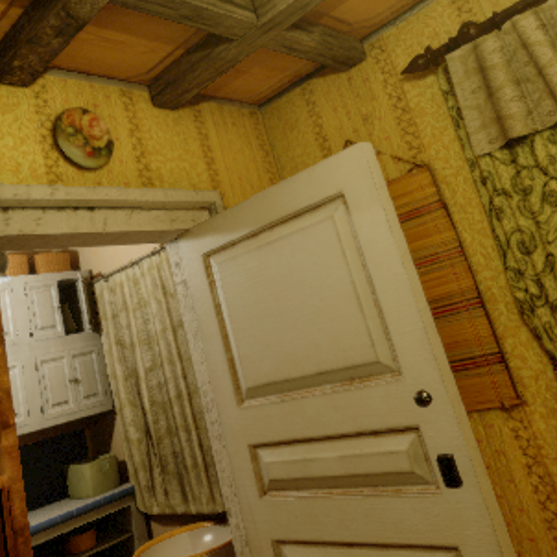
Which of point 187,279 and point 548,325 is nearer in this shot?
point 548,325

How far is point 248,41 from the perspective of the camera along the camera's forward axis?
252 cm

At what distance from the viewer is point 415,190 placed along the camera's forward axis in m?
2.98

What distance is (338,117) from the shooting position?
324 cm

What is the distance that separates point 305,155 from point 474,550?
6.78 feet

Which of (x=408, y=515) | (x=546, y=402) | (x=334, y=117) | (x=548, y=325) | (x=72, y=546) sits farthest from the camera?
(x=72, y=546)

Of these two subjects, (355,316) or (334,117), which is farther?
(334,117)

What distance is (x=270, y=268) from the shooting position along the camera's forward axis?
8.28ft

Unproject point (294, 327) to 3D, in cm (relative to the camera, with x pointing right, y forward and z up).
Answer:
(5, 247, -18)

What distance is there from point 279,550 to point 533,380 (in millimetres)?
1285

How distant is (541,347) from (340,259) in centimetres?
104

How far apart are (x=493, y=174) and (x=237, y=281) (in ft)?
3.93

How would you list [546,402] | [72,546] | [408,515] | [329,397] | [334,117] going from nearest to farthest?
1. [408,515]
2. [329,397]
3. [546,402]
4. [334,117]
5. [72,546]

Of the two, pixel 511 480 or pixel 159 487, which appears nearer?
pixel 511 480

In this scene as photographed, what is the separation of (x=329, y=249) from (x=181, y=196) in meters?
0.85

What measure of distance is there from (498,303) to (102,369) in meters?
3.13

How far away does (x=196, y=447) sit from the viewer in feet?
13.3

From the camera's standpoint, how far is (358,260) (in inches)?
89.4

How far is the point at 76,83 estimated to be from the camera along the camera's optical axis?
257 cm

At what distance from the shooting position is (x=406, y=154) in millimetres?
3013

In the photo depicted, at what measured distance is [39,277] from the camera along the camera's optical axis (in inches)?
178

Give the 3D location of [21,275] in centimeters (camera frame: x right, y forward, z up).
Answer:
(-199, 440, 3)

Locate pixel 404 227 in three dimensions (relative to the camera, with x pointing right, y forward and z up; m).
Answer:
(0.61, 3.04, 0.28)
